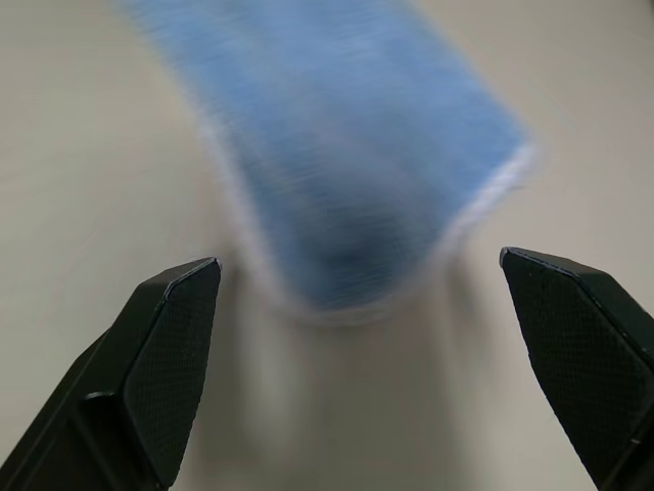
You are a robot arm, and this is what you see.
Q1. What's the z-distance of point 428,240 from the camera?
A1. about 15.2 cm

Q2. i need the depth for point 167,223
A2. about 11.3 cm

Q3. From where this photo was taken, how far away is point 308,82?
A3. about 14.8 cm

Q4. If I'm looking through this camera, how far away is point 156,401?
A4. about 6.4 cm

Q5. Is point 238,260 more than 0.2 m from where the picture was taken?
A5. no

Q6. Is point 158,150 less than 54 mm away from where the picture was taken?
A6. no

